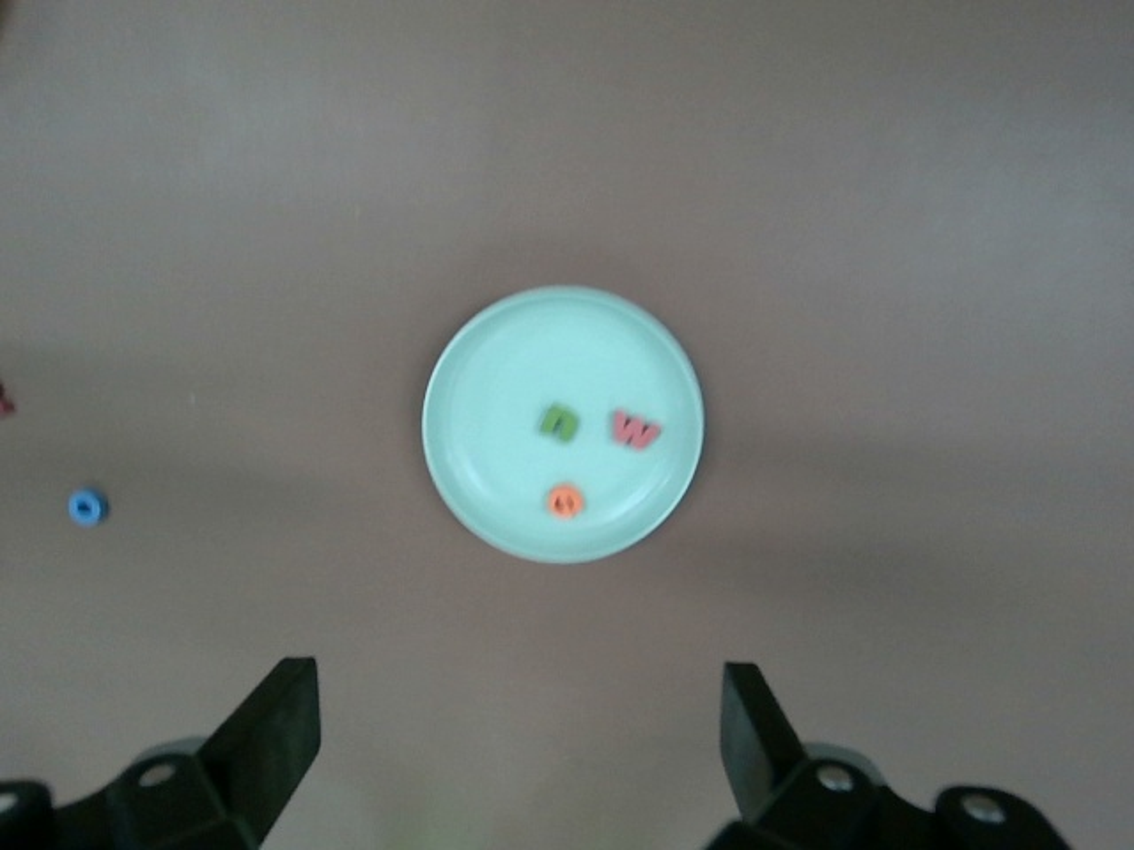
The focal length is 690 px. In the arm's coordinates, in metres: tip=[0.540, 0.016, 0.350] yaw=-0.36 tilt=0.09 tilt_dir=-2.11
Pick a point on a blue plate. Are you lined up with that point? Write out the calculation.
Blue plate: pixel (564, 411)
Where the gripper would land: (559, 411)
Error right in the image: about 0.003 m
Error up in the image: about 0.000 m
Image right, in the arm's axes = (cos(yaw), sin(yaw)) = (cos(-0.36), sin(-0.36)) = (0.936, -0.352)
Image up, in the arm's axes = (-sin(yaw), cos(yaw)) = (0.352, 0.936)
Move = error right * image right + error up * image up = 0.003 * (0.936, -0.352) + 0.000 * (0.352, 0.936) = (0.003, -0.001) m
Target = tip + move = (0.540, 0.016) + (0.003, -0.001) = (0.543, 0.015) m
Distance to move = sqrt(0.003^2 + (-0.001)^2) = 0.003 m
Lined up (within 0.02 m)? 0.003 < 0.02, so yes
